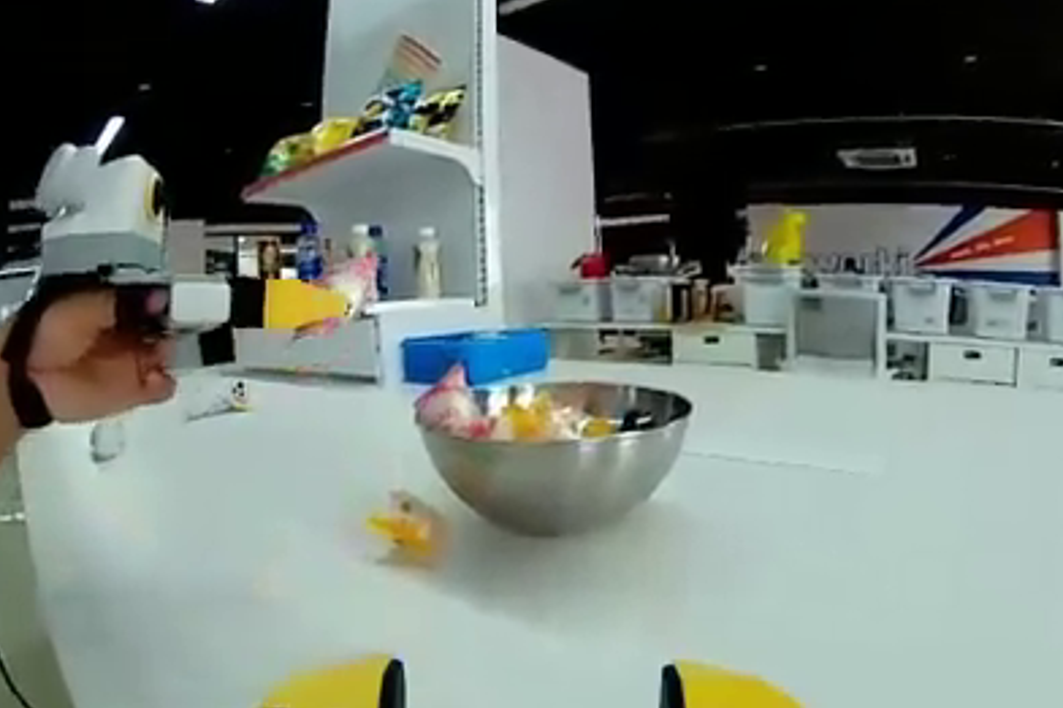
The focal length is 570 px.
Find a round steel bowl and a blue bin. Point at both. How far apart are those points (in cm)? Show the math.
Round steel bowl: at (554, 459), depth ≈ 32.7 cm
Blue bin: at (484, 359), depth ≈ 109.0 cm
Gap in the image plane ≈ 15.6 cm
Depth gap = 109.0 - 32.7 = 76.3 cm
Total distance = √(gap in the image plane² + depth gap²) = √(15.6² + 76.3²) = 77.9 cm
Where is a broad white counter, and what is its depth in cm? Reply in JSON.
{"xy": [953, 579], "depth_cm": 27.6}
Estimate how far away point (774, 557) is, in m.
0.347
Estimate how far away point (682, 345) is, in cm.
259.5
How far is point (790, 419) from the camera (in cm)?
72.1
